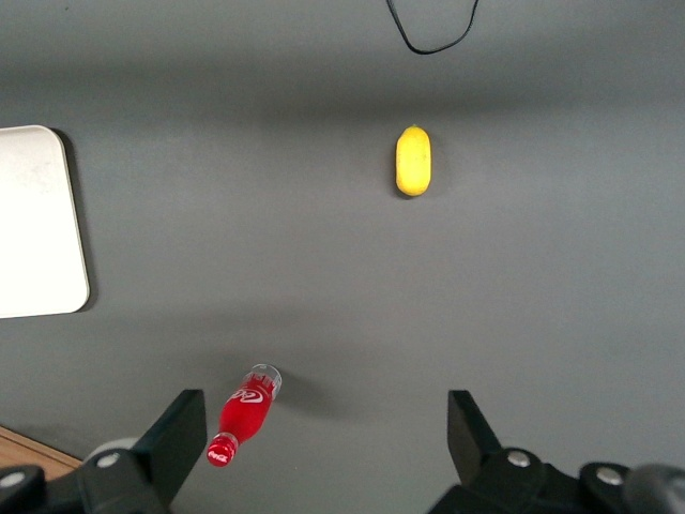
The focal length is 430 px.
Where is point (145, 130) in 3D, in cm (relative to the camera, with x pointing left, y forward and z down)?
(27.2, 56.8, -16.5)

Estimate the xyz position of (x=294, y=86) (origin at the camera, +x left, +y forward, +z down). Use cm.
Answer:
(7.0, 55.3, -21.8)

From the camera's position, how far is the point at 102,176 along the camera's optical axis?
0.580 metres

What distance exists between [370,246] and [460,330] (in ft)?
0.566

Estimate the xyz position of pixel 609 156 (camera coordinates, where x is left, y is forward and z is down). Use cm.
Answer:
(-33.8, 55.6, -12.6)

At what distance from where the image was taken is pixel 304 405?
2.009ft

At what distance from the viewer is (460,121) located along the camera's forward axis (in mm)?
555

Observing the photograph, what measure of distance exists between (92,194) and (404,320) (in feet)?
1.512

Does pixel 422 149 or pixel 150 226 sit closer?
pixel 422 149

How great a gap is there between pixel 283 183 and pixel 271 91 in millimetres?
119

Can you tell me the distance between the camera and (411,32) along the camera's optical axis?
539 mm

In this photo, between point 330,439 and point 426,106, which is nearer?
point 426,106

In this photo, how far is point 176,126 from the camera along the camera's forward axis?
22.29 inches

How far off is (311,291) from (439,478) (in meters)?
0.339

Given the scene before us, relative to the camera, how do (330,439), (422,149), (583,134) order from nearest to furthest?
1. (422,149)
2. (583,134)
3. (330,439)

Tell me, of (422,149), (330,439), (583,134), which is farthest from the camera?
(330,439)

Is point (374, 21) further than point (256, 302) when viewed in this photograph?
No

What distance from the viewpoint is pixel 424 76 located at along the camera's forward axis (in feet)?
1.798

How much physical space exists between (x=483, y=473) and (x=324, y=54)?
546mm

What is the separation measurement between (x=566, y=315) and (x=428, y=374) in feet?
0.675

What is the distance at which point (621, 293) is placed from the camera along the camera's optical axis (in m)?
0.582

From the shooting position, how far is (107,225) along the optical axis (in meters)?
0.588

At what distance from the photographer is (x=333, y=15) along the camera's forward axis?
1.765ft
